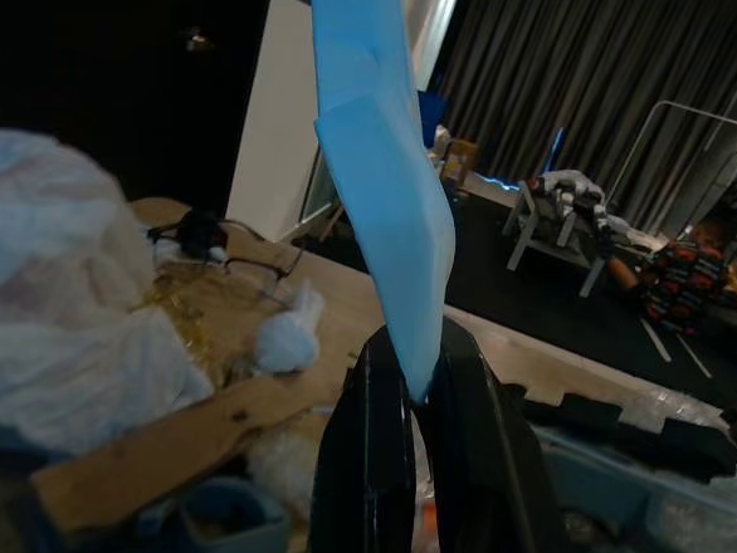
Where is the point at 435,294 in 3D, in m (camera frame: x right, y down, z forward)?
(0.010, 0.003, 0.077)

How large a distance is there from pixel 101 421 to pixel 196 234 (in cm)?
30.2

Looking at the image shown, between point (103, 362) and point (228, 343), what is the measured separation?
0.550 feet

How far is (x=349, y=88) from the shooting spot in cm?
7.9

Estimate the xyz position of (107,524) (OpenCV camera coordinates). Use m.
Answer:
(-0.105, 0.100, 0.210)

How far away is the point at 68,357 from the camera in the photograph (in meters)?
0.244

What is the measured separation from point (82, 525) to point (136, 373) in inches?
3.19

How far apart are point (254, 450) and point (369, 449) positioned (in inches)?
8.95

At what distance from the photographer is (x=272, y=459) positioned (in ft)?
0.913

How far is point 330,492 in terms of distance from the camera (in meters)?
0.068

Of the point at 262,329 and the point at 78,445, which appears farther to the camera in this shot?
the point at 262,329

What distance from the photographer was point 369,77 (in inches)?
3.15

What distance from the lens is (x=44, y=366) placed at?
23.5cm

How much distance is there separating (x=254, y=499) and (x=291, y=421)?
0.053 metres

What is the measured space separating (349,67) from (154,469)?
0.218 m

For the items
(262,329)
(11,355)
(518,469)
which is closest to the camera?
(518,469)

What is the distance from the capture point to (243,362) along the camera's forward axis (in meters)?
0.408

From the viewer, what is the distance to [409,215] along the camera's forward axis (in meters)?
0.072

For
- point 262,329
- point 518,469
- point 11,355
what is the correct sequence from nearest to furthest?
1. point 518,469
2. point 11,355
3. point 262,329

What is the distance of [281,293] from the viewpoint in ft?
1.693

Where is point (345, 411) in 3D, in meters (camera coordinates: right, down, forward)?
(-0.003, 0.020, 0.077)

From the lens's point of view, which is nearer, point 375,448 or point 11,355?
point 375,448

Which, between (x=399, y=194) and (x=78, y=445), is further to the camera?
(x=78, y=445)
